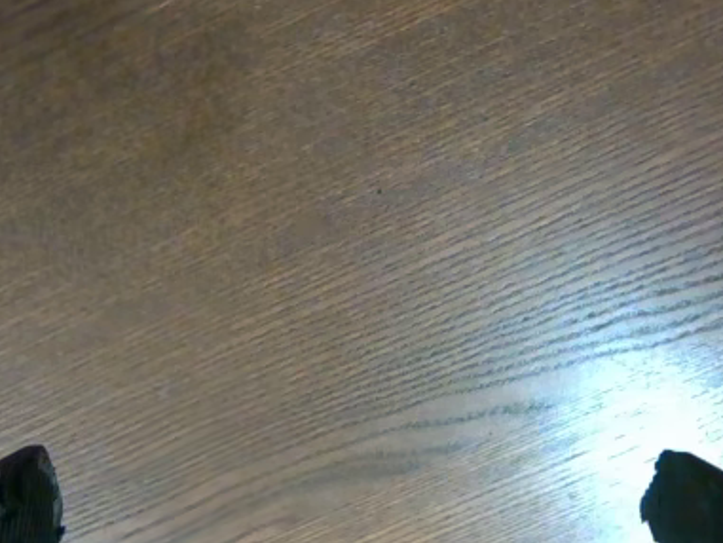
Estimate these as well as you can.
Q1. How far from the camera would you say the point at x=255, y=538 is?
A) 136 mm
B) 53 mm
C) 217 mm
D) 85 mm
A1. C

Q2. Say the depth of the point at x=287, y=302.
A) 199 mm
B) 128 mm
C) 309 mm
D) 480 mm
A2. A

Q3. At what distance from the camera does the point at x=509, y=280 appear?
A) 409 mm
B) 203 mm
A3. B

Q4. Can you tell how far the point at x=574, y=439 is from the camera?
A) 106 mm
B) 218 mm
A4. B

Q5. Taking 130 mm as the threshold, is the point at x=414, y=450 beyond it from the camera?
A) Yes
B) No
A5. A

